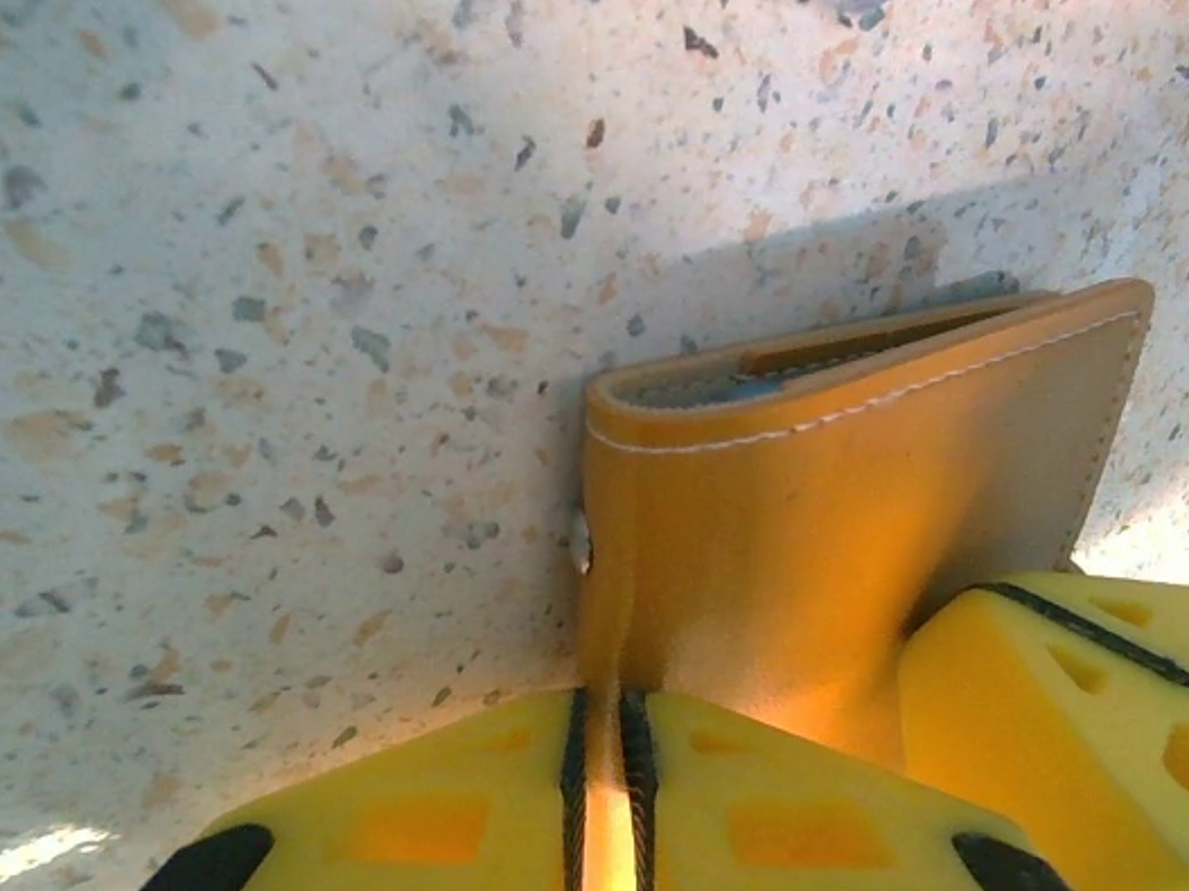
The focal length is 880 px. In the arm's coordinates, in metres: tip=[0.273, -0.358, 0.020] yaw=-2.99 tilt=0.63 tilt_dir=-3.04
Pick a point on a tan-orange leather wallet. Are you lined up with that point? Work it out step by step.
Tan-orange leather wallet: at (795, 495)
Going straight down, the gripper lands at: (609, 736)
Offset right in the picture ≈ 0.017 m
Offset up in the picture ≈ 0.028 m
Picture right, in the arm's axes = (cos(yaw), sin(yaw)) = (cos(-2.99), sin(-2.99)) = (-0.989, -0.151)
Picture up, in the arm's axes = (-sin(yaw), cos(yaw)) = (0.151, -0.989)
Move = offset right * picture right + offset up * picture up = 0.017 * (-0.989, -0.151) + 0.028 * (0.151, -0.989) = (-0.013, -0.030) m
Target = tip + move = (0.273, -0.358) + (-0.013, -0.030) = (0.260, -0.388) m
Length of the move = sqrt((-0.013)^2 + (-0.030)^2) = 0.033 m
Lined up (within 0.02 m)? 0.033 >= 0.02, so no
